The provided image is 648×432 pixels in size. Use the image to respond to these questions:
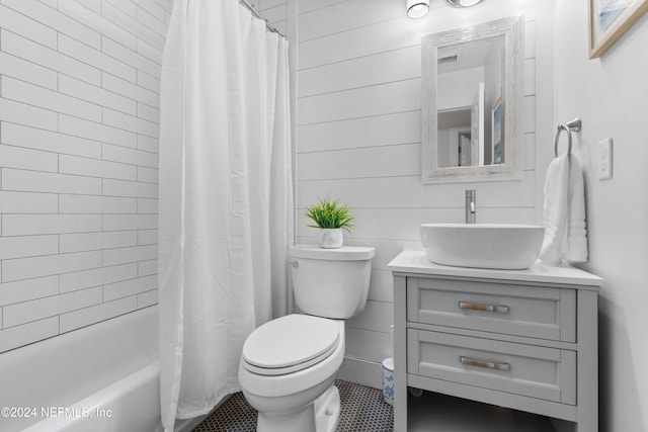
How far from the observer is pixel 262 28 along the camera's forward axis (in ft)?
5.43

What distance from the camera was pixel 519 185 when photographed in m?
1.41

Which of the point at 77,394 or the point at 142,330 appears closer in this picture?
the point at 77,394

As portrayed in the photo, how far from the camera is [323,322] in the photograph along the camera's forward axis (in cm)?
136

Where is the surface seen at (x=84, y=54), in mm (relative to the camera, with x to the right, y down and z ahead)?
(-1182, -800, 1441)

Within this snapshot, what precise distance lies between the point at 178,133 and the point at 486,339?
136 centimetres

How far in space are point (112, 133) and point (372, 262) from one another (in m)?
1.60

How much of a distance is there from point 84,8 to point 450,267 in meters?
2.07

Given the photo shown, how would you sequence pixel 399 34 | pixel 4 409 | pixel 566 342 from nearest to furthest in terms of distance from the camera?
1. pixel 566 342
2. pixel 4 409
3. pixel 399 34

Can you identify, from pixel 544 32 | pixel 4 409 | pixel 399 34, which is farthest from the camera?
pixel 399 34

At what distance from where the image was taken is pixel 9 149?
1204mm

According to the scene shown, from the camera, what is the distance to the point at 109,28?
1.54m

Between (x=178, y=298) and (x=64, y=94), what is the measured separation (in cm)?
115

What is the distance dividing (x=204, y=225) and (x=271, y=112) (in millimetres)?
848

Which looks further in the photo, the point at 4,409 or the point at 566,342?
the point at 4,409

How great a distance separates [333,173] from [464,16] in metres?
1.05

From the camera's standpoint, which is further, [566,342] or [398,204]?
[398,204]

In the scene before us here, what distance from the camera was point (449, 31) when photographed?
1.51m

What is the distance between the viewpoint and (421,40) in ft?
5.15

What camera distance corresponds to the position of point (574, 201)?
1050mm

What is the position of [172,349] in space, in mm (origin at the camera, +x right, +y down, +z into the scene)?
(-567, 500, 1093)

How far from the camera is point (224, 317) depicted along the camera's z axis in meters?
1.34

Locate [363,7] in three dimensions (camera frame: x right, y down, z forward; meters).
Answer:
(0.23, -1.22, 1.71)
